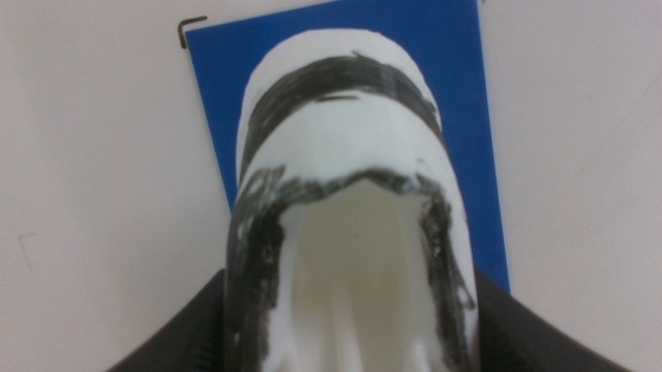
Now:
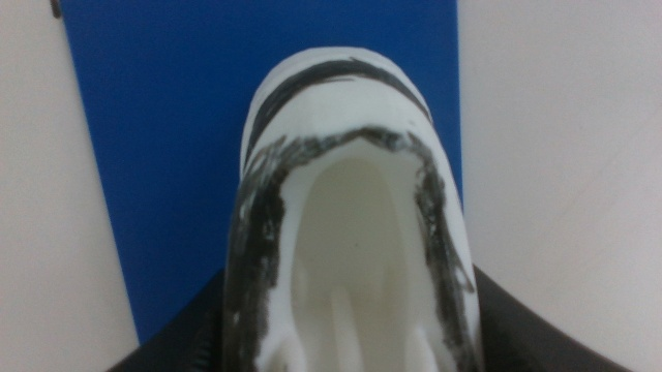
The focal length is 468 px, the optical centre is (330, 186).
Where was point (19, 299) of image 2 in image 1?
[161, 264]
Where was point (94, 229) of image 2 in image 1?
[213, 210]
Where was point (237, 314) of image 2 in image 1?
on the gripper
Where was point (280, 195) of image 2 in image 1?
moved
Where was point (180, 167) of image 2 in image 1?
hidden
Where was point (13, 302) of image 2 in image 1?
[158, 267]
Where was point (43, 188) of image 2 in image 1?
[177, 181]
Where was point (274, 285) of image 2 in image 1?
moved
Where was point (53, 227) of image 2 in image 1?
[184, 210]
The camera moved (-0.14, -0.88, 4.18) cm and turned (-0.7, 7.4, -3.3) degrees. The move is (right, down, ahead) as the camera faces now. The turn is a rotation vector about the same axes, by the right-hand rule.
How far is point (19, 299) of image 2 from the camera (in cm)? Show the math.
In image 1: (161, 264)
Lens distortion: small
Without the rotation = (161, 264) rotated by (0.7, -7.4, 3.3) degrees = (85, 250)
Parallax in x = 85 - 19 = 66 px
Pixels from centre = 85 - 330 = -245 px
Depth = (focal length * move right - pixels from centre * move ahead) / parallax = (468 * (-0.14) - (-245) * 4.18) / 66 = (-65.52 - (-1024.1)) / 66 = 958.58 / 66 = 14.5 cm
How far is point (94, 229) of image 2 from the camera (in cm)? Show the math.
In image 1: (213, 210)
Lens distortion: small
Without the rotation = (213, 210) rotated by (0.7, -7.4, 3.3) degrees = (145, 196)
Parallax in x = 145 - 94 = 51 px
Pixels from centre = 145 - 330 = -185 px
Depth = (focal length * move right - pixels from centre * move ahead) / parallax = (468 * (-0.14) - (-185) * 4.18) / 51 = (-65.52 - (-773.3)) / 51 = 707.78 / 51 = 13.9 cm
